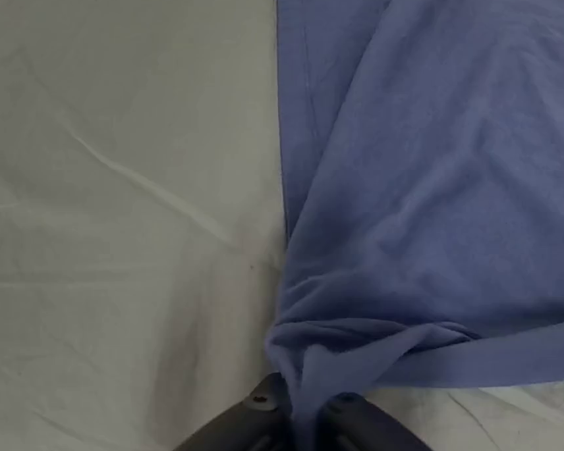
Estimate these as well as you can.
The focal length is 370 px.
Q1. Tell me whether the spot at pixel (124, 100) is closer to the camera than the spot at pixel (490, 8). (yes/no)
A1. Yes

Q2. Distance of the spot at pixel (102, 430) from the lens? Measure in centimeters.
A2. Roughly 12.7 cm

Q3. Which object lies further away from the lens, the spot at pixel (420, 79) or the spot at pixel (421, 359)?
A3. The spot at pixel (420, 79)

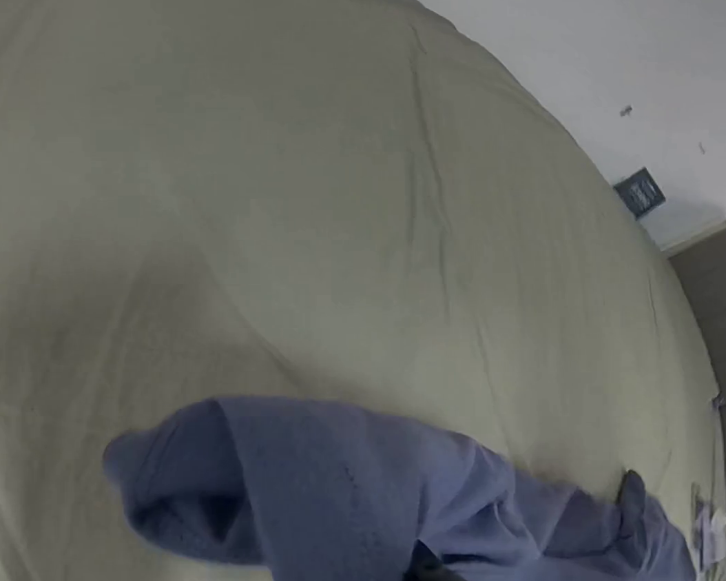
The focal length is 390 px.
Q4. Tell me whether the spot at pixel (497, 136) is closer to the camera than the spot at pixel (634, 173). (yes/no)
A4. Yes

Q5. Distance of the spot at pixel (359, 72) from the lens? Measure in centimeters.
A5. Roughly 48.6 cm

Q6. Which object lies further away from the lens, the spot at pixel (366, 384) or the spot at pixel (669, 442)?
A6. The spot at pixel (669, 442)

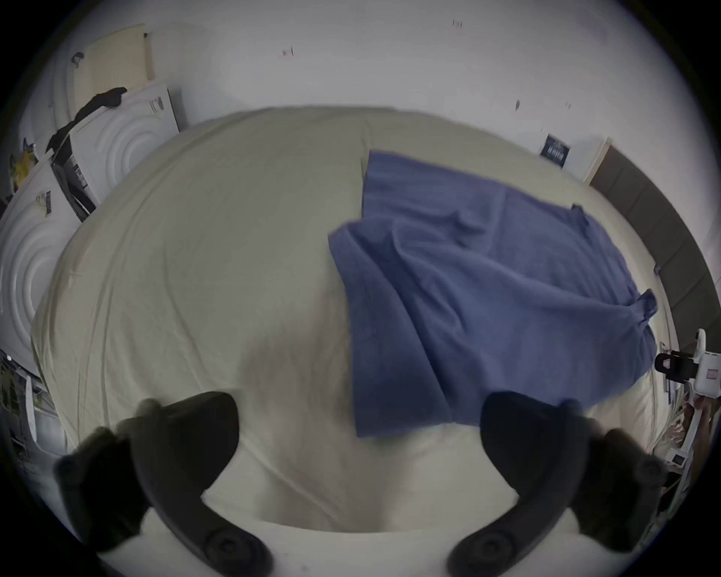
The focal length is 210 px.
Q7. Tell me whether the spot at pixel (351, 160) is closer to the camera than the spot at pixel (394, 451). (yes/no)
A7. No

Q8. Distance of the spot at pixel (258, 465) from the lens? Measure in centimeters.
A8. Roughly 10.1 cm

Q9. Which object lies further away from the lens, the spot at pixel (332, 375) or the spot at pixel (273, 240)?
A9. The spot at pixel (273, 240)

